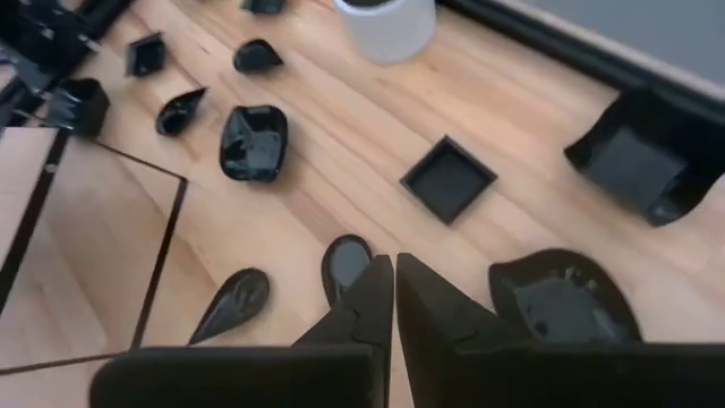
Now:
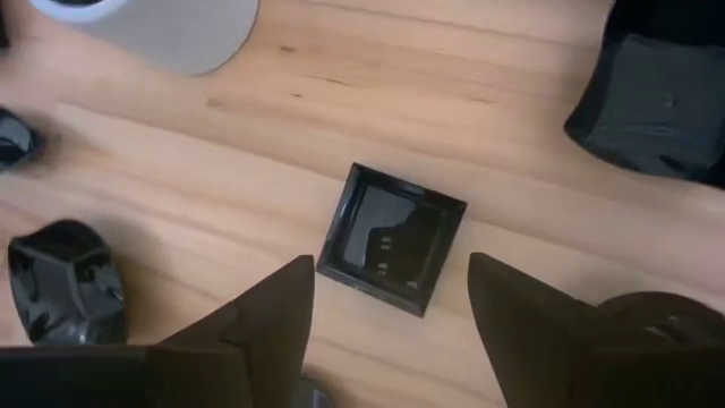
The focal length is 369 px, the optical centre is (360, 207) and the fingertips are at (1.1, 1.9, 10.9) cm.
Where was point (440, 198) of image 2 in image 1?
[483, 169]
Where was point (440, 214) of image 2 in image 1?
[478, 180]
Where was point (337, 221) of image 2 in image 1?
[420, 164]
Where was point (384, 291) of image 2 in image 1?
[429, 210]
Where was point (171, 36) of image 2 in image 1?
[383, 36]
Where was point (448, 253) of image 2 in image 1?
[472, 201]
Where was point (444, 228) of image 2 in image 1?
[477, 188]
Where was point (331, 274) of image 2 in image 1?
[403, 190]
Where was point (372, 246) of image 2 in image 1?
[433, 185]
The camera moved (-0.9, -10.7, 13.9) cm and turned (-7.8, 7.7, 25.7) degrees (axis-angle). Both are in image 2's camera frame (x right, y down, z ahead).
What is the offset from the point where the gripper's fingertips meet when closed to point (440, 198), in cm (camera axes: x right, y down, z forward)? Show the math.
Match in image 1: (483, 169)
Lens distortion: small
Corrected for the turn = (483, 169) rotated by (7.8, -7.7, -25.7) degrees = (395, 81)
Parallax in y = 81 − 198 = -117 px
Pixels from centre = 81 − 207 = -126 px
Depth = (focal length × move down − pixels from centre × move ahead) / parallax = (369 × (-10.7) − (-126) × 13.9) / (-117) = (-3948.3 − (-1751.4)) / (-117) = -2196.9 / (-117) = 18.8 cm
Right of the camera = (x − centre x) × depth / focal length = (440 − 360) × 18.8 / 369 = 4.1 cm
Down from the camera = (y − centre y) × depth / focal length = (198 − 207) × 18.8 / 369 = -0.5 cm
Offset = (right, down, depth) − fingertips = (4.1, -0.5, 18.8) − (1.1, 1.9, 10.9) = (3.0, -2.4, 7.9) cm
Is that point where the fingertips would close? no
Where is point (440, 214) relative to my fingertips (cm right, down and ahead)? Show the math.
Match in image 1: (478, 180)
Lens distortion: small
Corrected for the turn = (478, 180) rotated by (7.8, -7.7, -25.7) degrees = (395, 94)
Parallax in y = 94 − 214 = -120 px
Pixels from centre = 94 − 207 = -113 px
Depth = (focal length × move down − pixels from centre × move ahead) / parallax = (369 × (-10.7) − (-113) × 13.9) / (-120) = (-3948.3 − (-1570.7)) / (-120) = -2377.6 / (-120) = 19.8 cm
Right of the camera = (x − centre x) × depth / focal length = (440 − 360) × 19.8 / 369 = 4.3 cm
Down from the camera = (y − centre y) × depth / focal length = (214 − 207) × 19.8 / 369 = 0.4 cm
Offset = (right, down, depth) − fingertips = (4.3, 0.4, 19.8) − (1.1, 1.9, 10.9) = (3.2, -1.5, 8.9) cm
Is that point where the fingertips would close? no
